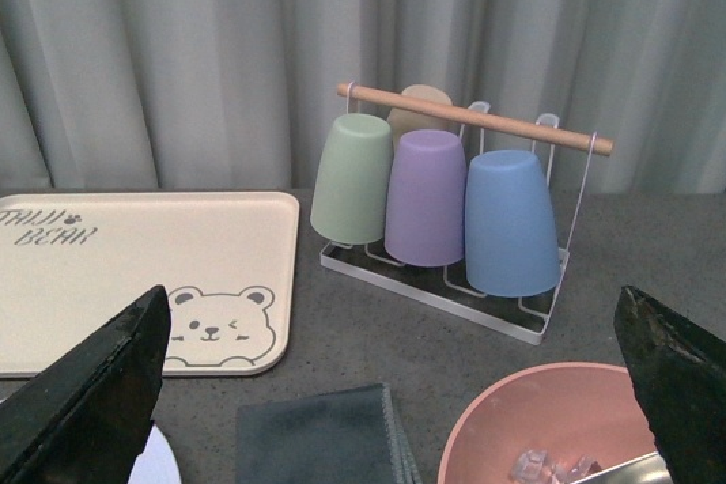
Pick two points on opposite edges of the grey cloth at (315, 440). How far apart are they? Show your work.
True size ≈ 12.1 cm
Endpoints: (237, 440), (407, 440)
Size in the image = 407 − 237 = 170 px
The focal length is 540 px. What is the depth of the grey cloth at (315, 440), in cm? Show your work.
Distance = focal length × true size / size in the image = 540 × 12.1 / 170 = 38.4 cm
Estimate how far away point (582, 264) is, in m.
0.566
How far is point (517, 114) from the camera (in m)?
0.670
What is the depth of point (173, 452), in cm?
38.7
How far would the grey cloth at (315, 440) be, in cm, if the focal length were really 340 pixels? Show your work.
Distance = focal length × true size / size in the image = 340 × 12.1 / 170 = 24.2 cm
